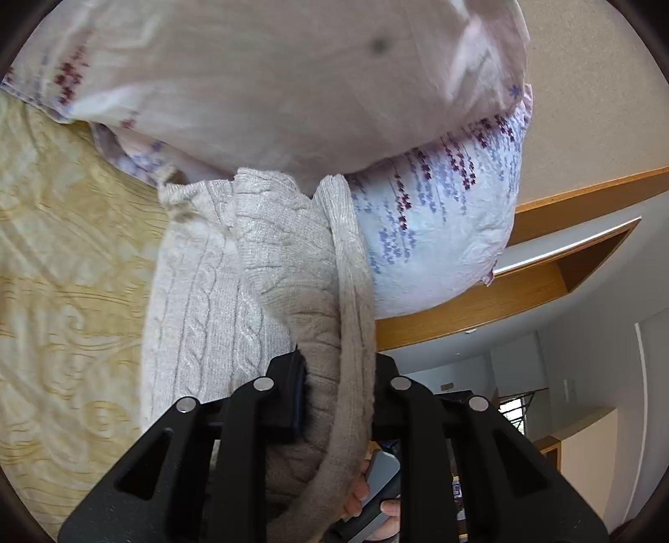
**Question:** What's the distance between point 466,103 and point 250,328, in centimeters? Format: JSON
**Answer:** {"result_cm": 23.9}

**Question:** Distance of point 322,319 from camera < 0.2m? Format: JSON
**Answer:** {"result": true}

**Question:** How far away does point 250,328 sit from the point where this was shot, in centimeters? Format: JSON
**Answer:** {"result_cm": 11.6}

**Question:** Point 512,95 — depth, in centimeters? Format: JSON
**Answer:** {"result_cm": 16.7}

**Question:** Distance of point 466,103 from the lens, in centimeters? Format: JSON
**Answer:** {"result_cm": 16.5}

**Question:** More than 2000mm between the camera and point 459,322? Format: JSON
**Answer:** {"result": false}

